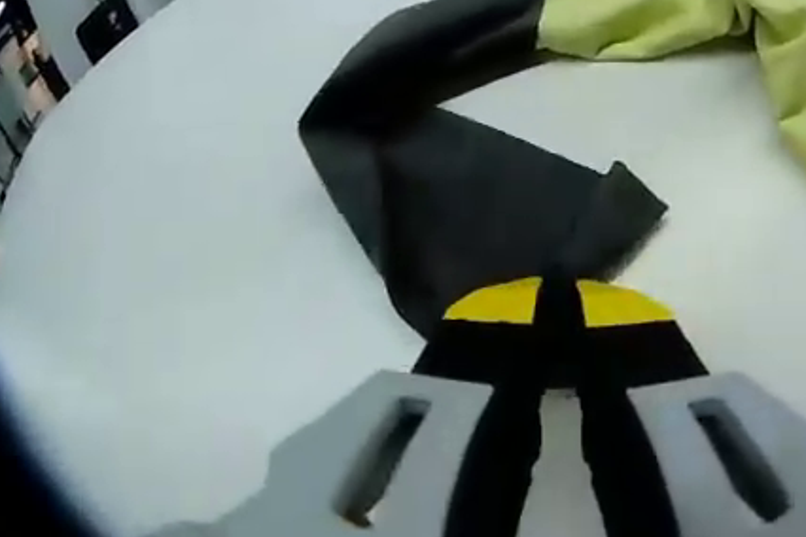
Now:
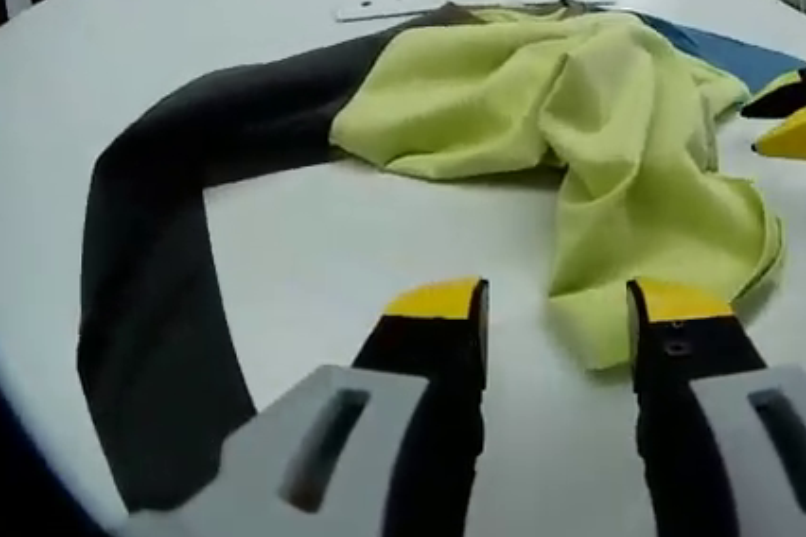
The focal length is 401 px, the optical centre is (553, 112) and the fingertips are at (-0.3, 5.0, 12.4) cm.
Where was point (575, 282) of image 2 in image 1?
[795, 107]
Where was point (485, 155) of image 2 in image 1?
[683, 31]
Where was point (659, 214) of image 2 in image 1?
out of view
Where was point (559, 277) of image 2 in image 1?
[783, 104]
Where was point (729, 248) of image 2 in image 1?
out of view
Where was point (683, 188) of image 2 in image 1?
out of view
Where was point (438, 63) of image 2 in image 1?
out of view
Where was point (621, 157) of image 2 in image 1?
[803, 7]
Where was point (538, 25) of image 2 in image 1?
out of view
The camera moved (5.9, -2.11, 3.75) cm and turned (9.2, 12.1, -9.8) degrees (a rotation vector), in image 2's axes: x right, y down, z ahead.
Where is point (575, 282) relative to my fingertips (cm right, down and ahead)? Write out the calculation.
In image 1: (795, 107)
Lens distortion: too large to triangulate
Estimated depth ≈ 13.2 cm
Right of the camera ≈ 0.8 cm
Down from the camera ≈ 6.0 cm
From the fingertips = (right, down, depth) - fingertips = (0.8, 6.0, 13.2) - (-0.3, 5.0, 12.4) = (1.1, 1.0, 0.8) cm
Between the fingers? maybe
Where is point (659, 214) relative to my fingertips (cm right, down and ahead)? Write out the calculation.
In image 1: out of view, so can't triangulate
Estimated depth ≈ 14.4 cm
Right of the camera ≈ 4.0 cm
Down from the camera ≈ 3.8 cm
From the fingertips = (right, down, depth) - fingertips = (4.0, 3.8, 14.4) - (-0.3, 5.0, 12.4) = (4.3, -1.2, 2.0) cm
Between the fingers? no
